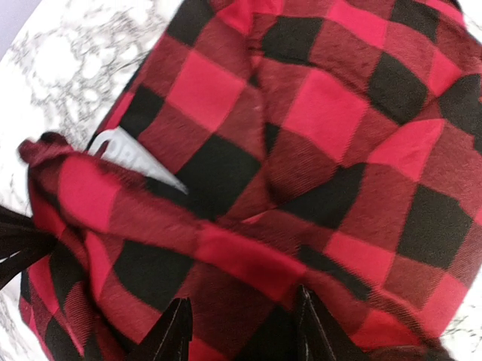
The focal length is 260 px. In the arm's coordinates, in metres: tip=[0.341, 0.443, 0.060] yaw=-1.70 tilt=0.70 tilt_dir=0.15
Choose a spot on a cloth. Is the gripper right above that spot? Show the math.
Cloth: at (315, 124)
Going straight down, the gripper lands at: (239, 307)
Gap right in the image ≈ 0.037 m
Gap up in the image ≈ 0.088 m
Image right, in the arm's axes = (cos(yaw), sin(yaw)) = (cos(-1.70), sin(-1.70)) = (-0.129, -0.992)
Image up, in the arm's axes = (-sin(yaw), cos(yaw)) = (0.992, -0.129)
Move = gap right · image right + gap up · image up = 0.037 · (-0.129, -0.992) + 0.088 · (0.992, -0.129) = (0.083, -0.048) m
New position = tip + move = (0.341, 0.443) + (0.083, -0.048) = (0.424, 0.395) m
Distance to move = √(0.083² + (-0.048)²) = 0.096 m
Lined up (within 0.02 m)? 0.096 ≥ 0.02, so no
